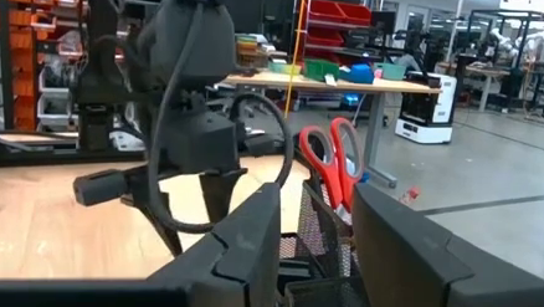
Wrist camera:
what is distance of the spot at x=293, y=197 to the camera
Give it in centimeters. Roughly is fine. 63 cm
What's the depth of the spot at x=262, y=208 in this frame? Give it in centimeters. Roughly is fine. 9 cm
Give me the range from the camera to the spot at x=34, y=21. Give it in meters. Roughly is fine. 2.10 m
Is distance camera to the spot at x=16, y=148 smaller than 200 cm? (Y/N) Y
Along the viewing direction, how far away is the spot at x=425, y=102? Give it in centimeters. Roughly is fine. 436 cm
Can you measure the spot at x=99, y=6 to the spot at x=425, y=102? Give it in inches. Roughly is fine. 169 in
